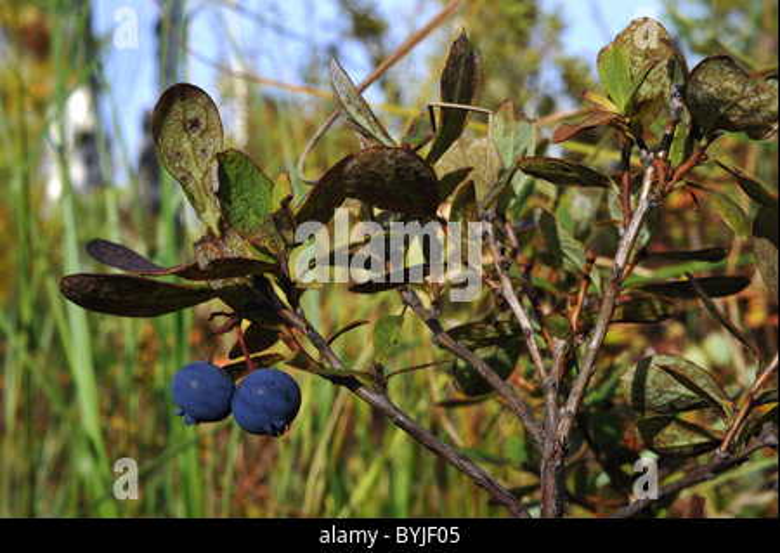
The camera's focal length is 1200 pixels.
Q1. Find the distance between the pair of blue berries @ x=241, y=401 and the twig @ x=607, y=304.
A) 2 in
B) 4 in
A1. A

